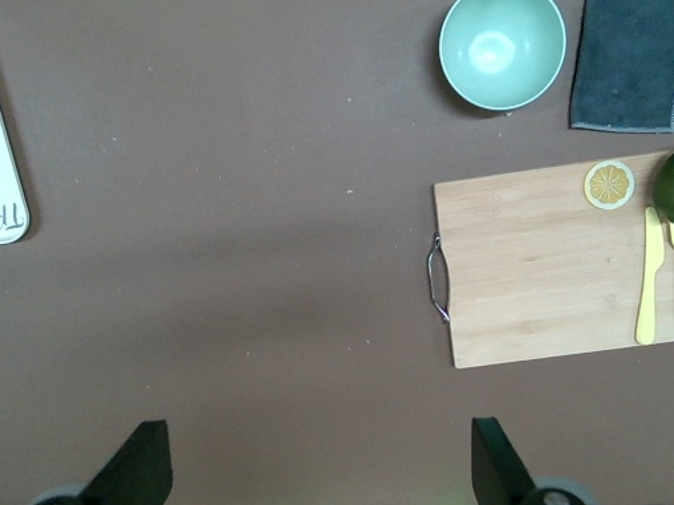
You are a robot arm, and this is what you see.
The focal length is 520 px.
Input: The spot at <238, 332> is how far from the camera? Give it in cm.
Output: 66.8 cm
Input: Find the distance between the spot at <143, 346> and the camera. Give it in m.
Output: 0.680 m
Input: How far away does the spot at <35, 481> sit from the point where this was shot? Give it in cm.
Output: 73.2 cm
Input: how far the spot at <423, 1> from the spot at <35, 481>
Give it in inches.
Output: 32.0 in
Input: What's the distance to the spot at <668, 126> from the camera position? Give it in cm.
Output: 58.2 cm
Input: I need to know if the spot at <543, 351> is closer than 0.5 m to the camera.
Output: no
